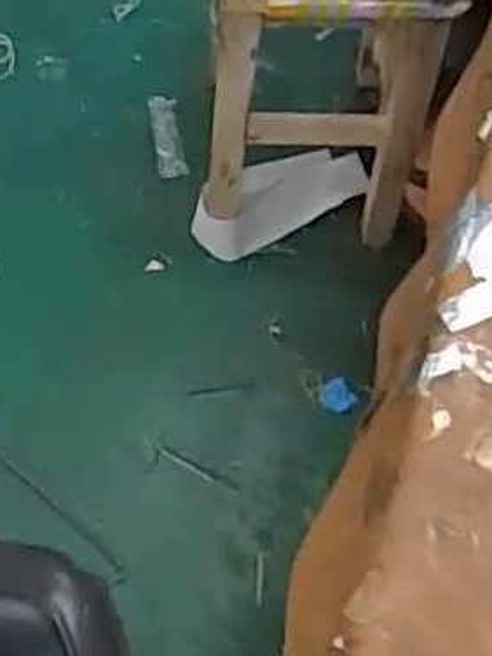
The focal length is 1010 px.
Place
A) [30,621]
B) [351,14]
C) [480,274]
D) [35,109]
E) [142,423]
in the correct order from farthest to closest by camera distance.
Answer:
[35,109], [142,423], [351,14], [480,274], [30,621]

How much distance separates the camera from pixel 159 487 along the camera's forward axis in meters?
1.254

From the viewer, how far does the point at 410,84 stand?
1089 mm

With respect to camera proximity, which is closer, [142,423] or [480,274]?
[480,274]

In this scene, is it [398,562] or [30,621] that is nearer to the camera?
[30,621]

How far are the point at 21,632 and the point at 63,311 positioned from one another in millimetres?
1100

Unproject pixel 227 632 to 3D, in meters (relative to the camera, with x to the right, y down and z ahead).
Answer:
(-0.023, 0.343, 1.189)

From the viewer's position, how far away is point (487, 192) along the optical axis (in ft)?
2.084

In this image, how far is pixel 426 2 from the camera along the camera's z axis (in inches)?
36.80

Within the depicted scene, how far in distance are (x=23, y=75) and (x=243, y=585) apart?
2.643ft

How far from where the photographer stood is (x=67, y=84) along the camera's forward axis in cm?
149.4

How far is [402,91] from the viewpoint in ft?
3.623

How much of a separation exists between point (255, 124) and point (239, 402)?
0.356 m

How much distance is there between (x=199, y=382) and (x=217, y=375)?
25 mm

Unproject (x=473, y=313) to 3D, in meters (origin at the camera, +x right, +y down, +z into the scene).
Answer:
(0.132, -0.010, 0.603)

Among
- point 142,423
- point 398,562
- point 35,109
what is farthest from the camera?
point 35,109

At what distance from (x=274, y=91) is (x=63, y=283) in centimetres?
43.2

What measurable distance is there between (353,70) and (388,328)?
860mm

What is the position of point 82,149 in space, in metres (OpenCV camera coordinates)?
(-0.237, -0.260, 1.440)

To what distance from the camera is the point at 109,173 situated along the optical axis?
56.32 inches

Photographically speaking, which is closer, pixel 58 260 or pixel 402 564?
pixel 402 564

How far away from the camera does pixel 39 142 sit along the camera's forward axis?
56.42 inches

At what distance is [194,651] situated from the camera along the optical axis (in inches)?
46.70
